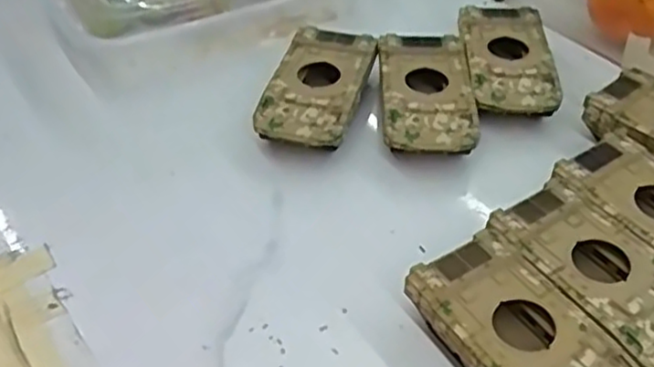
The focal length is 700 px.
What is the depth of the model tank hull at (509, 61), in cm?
42.0
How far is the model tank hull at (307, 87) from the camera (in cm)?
40.1
